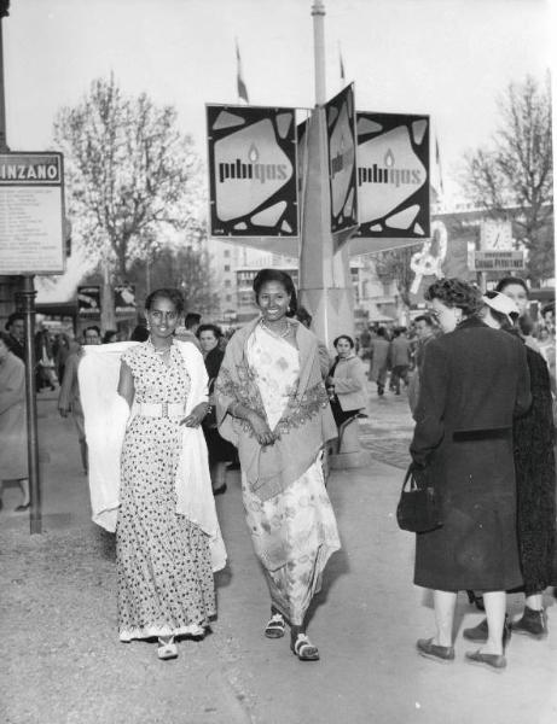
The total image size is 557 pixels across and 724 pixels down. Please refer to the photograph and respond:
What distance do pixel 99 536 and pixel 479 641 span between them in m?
3.74

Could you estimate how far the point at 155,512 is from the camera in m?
4.74

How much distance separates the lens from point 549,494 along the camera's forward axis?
458cm

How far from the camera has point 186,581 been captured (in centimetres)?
475

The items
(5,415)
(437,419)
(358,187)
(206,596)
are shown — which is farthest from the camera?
(358,187)

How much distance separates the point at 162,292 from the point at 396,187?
6.85 meters

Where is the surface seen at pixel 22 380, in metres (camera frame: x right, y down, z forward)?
(-2.41, 0.18, 8.75)

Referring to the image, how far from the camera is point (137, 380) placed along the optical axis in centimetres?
482

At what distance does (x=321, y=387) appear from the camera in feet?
15.9

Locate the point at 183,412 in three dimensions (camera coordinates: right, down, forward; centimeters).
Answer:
(-50, 26, 489)

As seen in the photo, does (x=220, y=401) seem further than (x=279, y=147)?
No

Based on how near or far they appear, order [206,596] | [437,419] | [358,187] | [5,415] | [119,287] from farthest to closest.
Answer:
[119,287] → [358,187] → [5,415] → [206,596] → [437,419]

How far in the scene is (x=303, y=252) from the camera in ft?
37.3

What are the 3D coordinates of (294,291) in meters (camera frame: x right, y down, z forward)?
(0.08, -0.37, 4.93)

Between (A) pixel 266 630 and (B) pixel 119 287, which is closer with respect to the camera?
(A) pixel 266 630

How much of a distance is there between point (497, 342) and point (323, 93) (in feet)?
25.2

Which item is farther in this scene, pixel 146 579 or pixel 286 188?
pixel 286 188

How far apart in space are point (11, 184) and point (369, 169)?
478 centimetres

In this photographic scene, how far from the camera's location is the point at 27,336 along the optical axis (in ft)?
25.7

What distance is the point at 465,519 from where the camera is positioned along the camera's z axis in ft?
13.7

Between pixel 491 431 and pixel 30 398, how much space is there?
461 cm

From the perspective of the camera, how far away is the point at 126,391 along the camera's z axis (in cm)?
489

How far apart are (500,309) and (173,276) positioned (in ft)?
218
